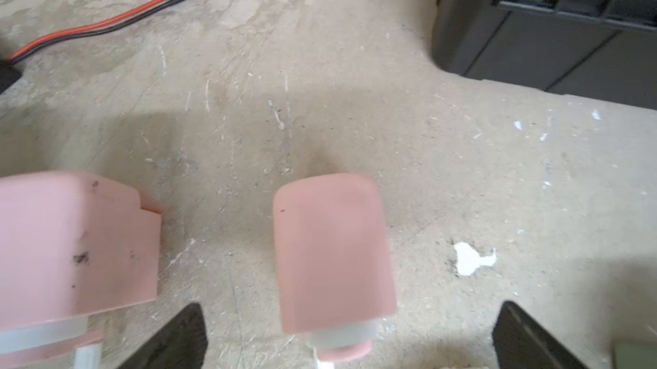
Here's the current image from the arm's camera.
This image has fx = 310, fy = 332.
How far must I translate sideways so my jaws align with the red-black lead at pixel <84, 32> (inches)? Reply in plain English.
The lateral move that lines the hand up with the red-black lead at pixel <84, 32> is 8.4 in left.
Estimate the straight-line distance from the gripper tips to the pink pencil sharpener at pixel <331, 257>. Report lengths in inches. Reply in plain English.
The pink pencil sharpener at pixel <331, 257> sits 1.9 in from the gripper's fingertips.
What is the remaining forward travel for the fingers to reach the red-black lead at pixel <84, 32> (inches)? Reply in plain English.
To be level with the red-black lead at pixel <84, 32>, the gripper must still advance 7.7 in.
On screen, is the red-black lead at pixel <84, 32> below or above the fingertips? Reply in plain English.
The red-black lead at pixel <84, 32> appears above the fingertips in the picture.
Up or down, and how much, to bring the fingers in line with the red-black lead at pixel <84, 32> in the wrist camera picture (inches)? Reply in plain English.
In the eye-in-hand camera, the up/down gap between the gripper's aim and the red-black lead at pixel <84, 32> is 1.9 in up.
